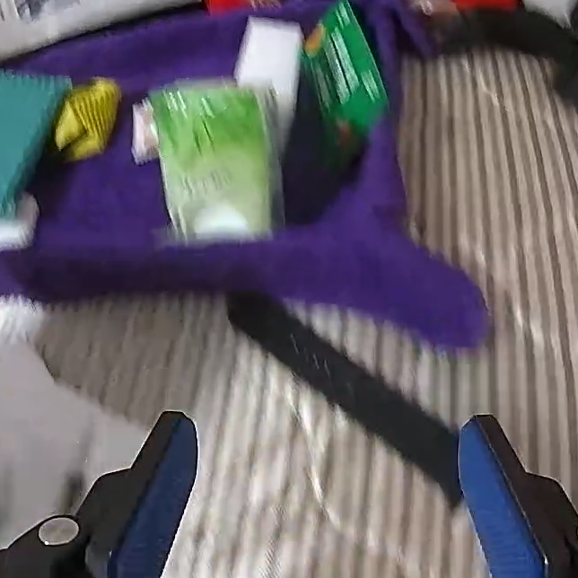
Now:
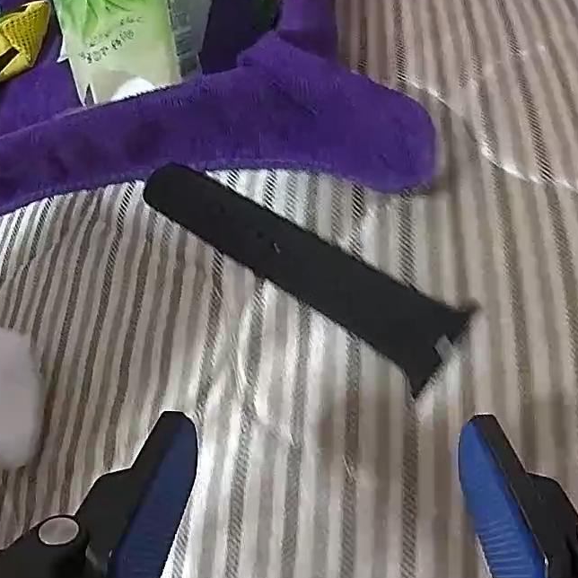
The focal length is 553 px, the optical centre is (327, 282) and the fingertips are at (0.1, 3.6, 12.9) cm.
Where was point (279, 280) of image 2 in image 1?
[349, 408]
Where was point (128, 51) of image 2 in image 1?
[228, 193]
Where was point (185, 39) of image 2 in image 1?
[273, 180]
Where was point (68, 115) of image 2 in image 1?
[168, 244]
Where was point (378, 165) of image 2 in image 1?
[435, 326]
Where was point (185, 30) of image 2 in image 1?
[273, 172]
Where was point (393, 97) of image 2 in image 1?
[456, 274]
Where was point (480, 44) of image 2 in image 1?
[520, 209]
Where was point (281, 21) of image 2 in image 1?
[363, 183]
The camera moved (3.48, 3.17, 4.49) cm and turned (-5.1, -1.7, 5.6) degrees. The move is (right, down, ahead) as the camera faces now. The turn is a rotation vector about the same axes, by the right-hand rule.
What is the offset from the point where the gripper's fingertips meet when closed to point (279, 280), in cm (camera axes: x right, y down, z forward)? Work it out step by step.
Match in image 1: (349, 408)
Lens distortion: small
With the camera's turn undone = (349, 408) rotated by (5.1, 1.7, -5.6) degrees = (375, 354)
Parallax in x = 375 − 279 = 96 px
Pixels from centre = 375 − 327 = 48 px
Depth = (focal length × move right − pixels from centre × move ahead) / parallax = (553 × 3.48 − 48 × 4.49) / 96 = (1924.44 − 215.52) / 96 = 1708.92 / 96 = 17.8 cm
Right of the camera = (x − centre x) × depth / focal length = (279 − 327) × 17.8 / 553 = -1.5 cm
Down from the camera = (y − centre y) × depth / focal length = (280 − 282) × 17.8 / 553 = -0.1 cm
From the fingertips = (right, down, depth) − fingertips = (-1.5, -0.1, 17.8) − (0.1, 3.6, 12.9) = (-1.6, -3.7, 4.9) cm
Is that point where the fingertips would close? no
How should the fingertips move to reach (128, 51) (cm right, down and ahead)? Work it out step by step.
Match in image 1: (228, 193)
Lens distortion: too large to triangulate
Depth ≈ 19.0 cm
Right of the camera ≈ -7.7 cm
Down from the camera ≈ -8.9 cm
From the fingertips = (right, down, depth) − fingertips = (-7.7, -8.9, 19.0) − (0.1, 3.6, 12.9) = (-7.8, -12.5, 6.1) cm
Is that point where the fingertips would close? no
